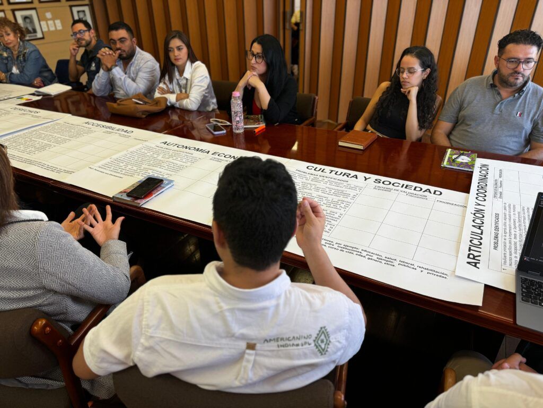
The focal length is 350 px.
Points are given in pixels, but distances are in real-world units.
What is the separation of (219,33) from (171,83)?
195cm

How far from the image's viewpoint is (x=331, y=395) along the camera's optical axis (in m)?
0.62

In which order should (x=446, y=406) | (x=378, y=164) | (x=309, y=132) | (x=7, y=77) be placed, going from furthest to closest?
1. (x=7, y=77)
2. (x=309, y=132)
3. (x=378, y=164)
4. (x=446, y=406)

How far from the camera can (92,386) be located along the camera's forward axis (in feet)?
3.34

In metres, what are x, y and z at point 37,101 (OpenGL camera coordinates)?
(-1.78, 0.78, -2.69)

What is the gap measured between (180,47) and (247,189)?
2.37m

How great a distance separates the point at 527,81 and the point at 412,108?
593 mm

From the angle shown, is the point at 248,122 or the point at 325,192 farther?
the point at 248,122

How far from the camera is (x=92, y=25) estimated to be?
16.7 feet

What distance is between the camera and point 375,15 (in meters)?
3.39

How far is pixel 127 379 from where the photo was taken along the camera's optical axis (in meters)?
0.65

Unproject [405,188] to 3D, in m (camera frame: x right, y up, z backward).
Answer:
(0.52, 0.06, -1.38)

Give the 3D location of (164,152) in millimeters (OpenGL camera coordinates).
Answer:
(-528, 253, -1748)

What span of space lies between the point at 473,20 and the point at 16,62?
13.9 ft

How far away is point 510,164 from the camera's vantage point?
155cm

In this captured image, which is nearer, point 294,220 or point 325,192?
point 294,220

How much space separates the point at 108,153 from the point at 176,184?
545mm

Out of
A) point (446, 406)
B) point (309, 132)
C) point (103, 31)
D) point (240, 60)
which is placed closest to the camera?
point (446, 406)

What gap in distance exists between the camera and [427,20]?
10.4ft

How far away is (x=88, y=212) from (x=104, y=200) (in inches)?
3.7

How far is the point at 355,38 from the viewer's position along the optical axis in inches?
142

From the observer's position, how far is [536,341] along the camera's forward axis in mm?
827

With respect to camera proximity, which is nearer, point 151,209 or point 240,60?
point 151,209
